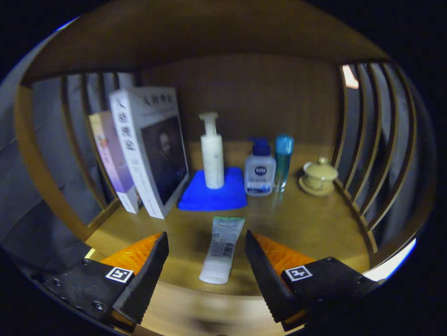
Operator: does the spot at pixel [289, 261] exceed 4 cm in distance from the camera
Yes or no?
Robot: Yes
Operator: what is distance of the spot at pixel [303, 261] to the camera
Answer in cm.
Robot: Roughly 8.5 cm
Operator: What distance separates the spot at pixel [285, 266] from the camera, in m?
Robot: Roughly 0.083 m
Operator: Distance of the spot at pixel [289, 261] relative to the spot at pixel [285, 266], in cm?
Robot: Roughly 0.7 cm
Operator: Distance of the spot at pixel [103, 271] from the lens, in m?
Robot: Roughly 0.052 m
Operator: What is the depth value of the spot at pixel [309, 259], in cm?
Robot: Roughly 8.5 cm
